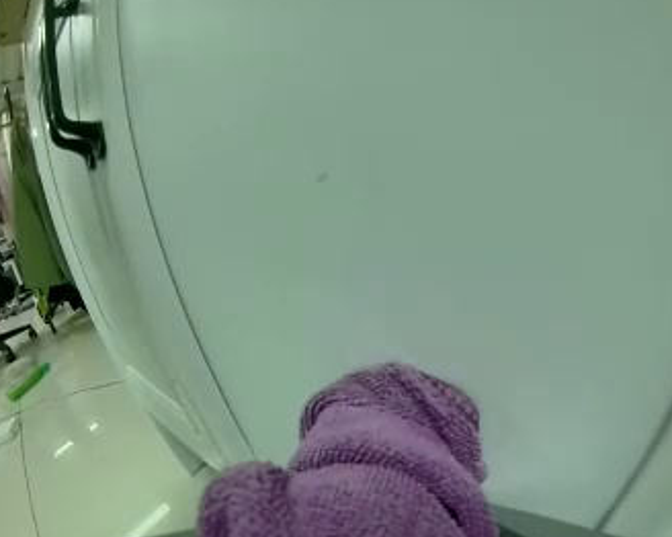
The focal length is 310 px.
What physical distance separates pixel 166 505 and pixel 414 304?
2.158 feet

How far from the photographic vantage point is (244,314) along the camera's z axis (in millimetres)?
117

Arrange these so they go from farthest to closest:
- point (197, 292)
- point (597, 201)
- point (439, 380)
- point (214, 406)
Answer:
point (214, 406) > point (197, 292) > point (439, 380) > point (597, 201)

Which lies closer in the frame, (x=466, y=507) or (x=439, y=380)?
(x=466, y=507)

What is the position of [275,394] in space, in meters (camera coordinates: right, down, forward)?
(-0.027, 0.053, 0.126)

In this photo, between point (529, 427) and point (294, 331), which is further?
point (294, 331)

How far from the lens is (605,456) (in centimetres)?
4.5

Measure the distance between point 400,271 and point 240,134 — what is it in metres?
0.058

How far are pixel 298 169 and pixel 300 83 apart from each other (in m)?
0.019

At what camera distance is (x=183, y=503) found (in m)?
0.445

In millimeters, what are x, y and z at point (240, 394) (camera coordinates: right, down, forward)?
(-51, 63, 151)

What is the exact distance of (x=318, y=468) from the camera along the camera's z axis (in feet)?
0.190

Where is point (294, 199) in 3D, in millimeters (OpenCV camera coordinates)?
(-11, -17, 80)

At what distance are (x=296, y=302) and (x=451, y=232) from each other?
54 mm

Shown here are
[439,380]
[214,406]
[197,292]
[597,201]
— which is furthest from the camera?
[214,406]

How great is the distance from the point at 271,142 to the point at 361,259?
0.123 feet

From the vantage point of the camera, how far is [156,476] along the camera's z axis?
1.660ft

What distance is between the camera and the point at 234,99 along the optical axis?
8.4 cm

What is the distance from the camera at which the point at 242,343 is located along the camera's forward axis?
0.416ft

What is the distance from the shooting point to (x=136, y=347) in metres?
0.280

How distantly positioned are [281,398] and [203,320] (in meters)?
0.053

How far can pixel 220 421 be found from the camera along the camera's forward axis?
0.612ft
